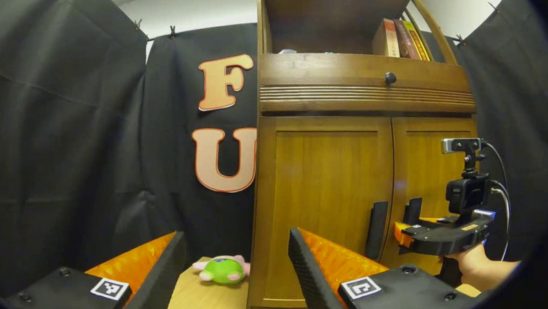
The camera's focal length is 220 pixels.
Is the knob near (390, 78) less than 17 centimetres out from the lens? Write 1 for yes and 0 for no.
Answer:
0
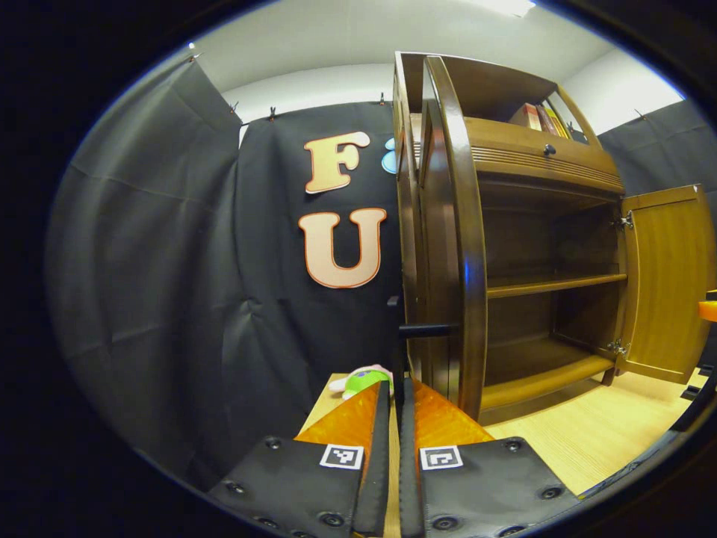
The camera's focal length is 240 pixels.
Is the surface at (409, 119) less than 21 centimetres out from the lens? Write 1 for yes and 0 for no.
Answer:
0
